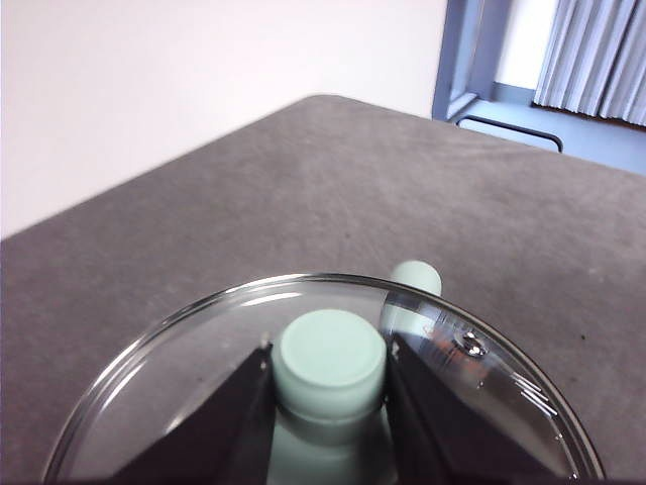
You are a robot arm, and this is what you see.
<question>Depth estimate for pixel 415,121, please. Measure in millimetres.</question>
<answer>791</answer>
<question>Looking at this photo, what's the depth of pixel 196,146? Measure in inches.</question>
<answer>26.4</answer>
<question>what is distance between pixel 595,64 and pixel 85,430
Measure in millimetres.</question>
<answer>3402</answer>
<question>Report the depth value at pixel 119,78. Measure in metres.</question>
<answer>0.531</answer>
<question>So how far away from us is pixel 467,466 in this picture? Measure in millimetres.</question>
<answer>68</answer>
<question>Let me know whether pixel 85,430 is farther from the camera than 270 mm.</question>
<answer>No.</answer>
